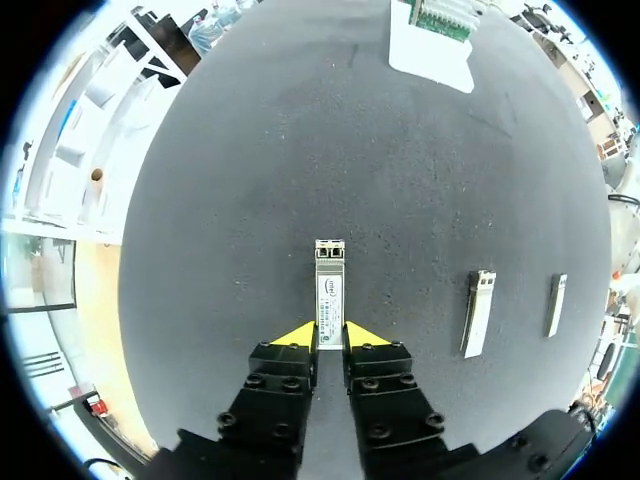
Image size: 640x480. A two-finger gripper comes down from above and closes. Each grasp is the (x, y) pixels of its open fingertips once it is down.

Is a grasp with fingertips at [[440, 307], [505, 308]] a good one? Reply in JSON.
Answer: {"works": true}

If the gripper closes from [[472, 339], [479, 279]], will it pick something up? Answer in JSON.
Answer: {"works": false, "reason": "too_narrow"}

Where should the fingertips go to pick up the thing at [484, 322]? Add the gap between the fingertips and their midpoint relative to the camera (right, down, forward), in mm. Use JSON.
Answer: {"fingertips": [[454, 317], [494, 312]], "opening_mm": 36, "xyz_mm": [96, 46, 108]}

